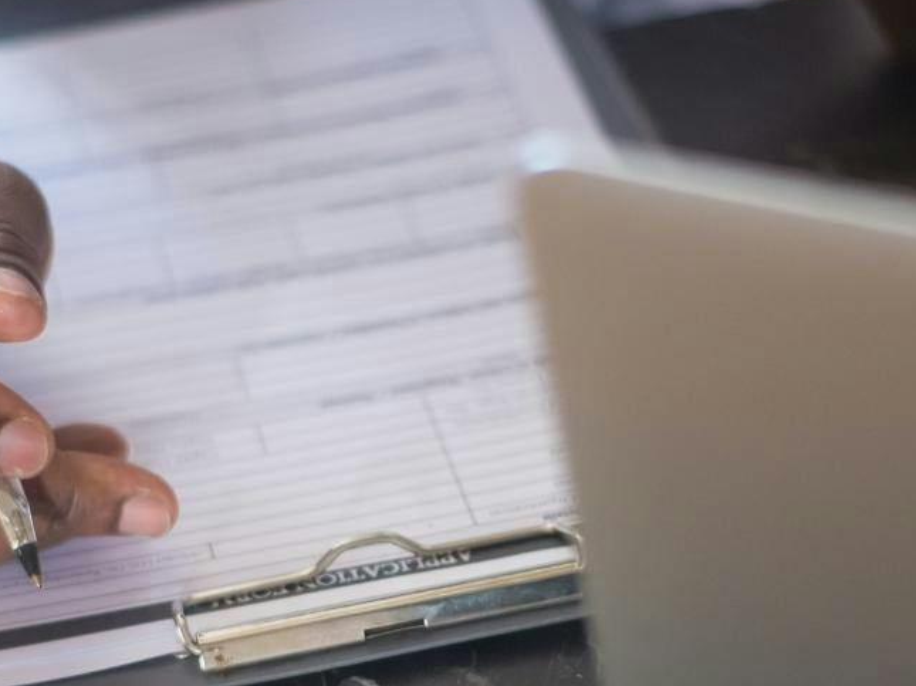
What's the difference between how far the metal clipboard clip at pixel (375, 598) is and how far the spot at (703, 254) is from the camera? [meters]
0.226 m
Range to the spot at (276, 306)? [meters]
0.930 m
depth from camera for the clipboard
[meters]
0.817 m
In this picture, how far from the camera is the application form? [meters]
0.935 m
